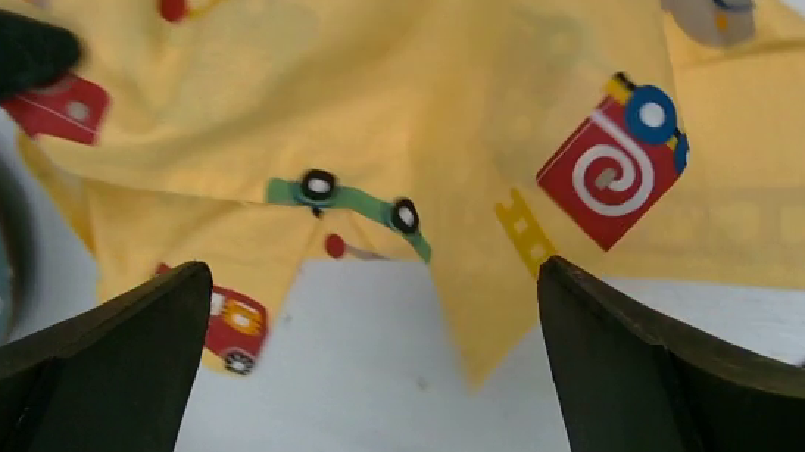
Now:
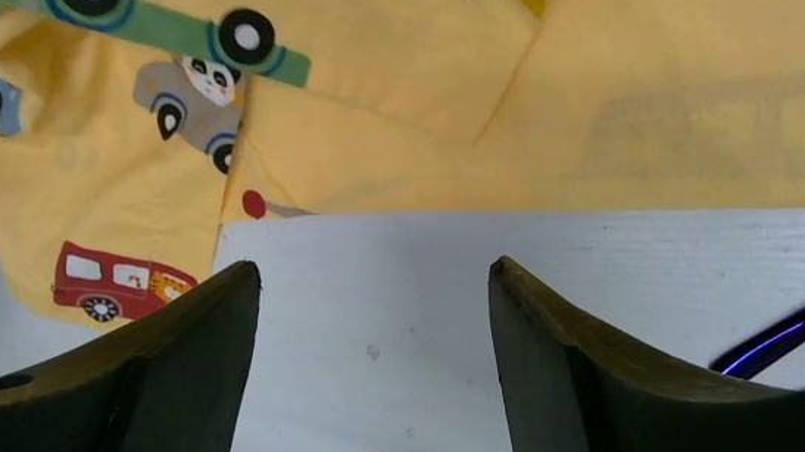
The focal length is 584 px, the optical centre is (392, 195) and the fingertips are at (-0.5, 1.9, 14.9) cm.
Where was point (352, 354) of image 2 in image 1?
[403, 383]
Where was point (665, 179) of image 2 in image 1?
[689, 258]
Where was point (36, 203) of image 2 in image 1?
[139, 231]
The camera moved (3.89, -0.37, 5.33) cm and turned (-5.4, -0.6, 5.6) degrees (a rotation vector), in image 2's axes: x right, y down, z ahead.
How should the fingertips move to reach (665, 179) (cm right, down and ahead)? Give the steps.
In image 1: (689, 258)
Lens distortion: small
Corrected for the turn = (689, 258) rotated by (5.4, 0.6, -5.6) degrees = (698, 173)
Parallax in x = 698 - 665 = 33 px
Pixels from centre = 698 - 392 = 306 px
Depth = (focal length * move right - pixels from centre * move ahead) / parallax = (584 * 3.89 - 306 * 5.33) / 33 = (2271.76 - 1630.98) / 33 = 640.78 / 33 = 19.4 cm
Right of the camera = (x - centre x) * depth / focal length = (665 - 392) * 19.4 / 584 = 9.1 cm
Down from the camera = (y - centre y) * depth / focal length = (179 - 195) * 19.4 / 584 = -0.5 cm
From the fingertips = (right, down, depth) - fingertips = (9.1, -0.5, 19.4) - (-0.5, 1.9, 14.9) = (9.6, -2.4, 4.5) cm
Is that point where the fingertips would close? no
